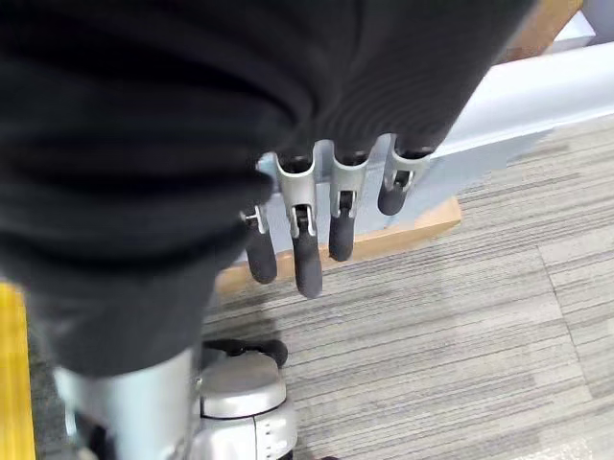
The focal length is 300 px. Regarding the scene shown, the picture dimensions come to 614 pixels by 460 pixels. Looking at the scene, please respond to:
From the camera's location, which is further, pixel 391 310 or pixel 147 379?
pixel 391 310

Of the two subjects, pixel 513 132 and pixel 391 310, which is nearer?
pixel 513 132

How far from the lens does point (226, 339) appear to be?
1.754 feet

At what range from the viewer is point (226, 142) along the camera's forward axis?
0.06 metres

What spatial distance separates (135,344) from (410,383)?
0.54m

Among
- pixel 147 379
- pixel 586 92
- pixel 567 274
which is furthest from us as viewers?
pixel 567 274

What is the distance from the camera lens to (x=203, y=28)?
49 millimetres

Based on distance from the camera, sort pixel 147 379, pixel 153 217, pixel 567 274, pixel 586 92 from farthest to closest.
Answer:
pixel 567 274, pixel 586 92, pixel 147 379, pixel 153 217

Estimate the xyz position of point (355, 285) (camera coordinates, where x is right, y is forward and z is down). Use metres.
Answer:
(0.110, 0.537, 0.070)

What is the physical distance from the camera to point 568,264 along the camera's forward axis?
518 millimetres

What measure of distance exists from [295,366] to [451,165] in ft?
1.36

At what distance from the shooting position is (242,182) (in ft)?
0.23

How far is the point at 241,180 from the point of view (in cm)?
7.0

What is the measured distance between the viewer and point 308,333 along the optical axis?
0.53m

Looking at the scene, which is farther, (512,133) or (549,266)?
(549,266)

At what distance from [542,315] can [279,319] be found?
0.44 meters

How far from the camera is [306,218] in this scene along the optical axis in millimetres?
161

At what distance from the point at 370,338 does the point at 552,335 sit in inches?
11.64

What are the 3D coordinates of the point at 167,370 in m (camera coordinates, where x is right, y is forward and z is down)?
(-0.034, 0.082, 0.034)

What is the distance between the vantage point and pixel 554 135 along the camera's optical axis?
551 millimetres

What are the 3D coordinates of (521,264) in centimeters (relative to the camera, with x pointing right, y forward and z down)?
(38.9, 52.3, 3.3)

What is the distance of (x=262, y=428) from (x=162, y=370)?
220 mm

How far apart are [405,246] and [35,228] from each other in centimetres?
52.2
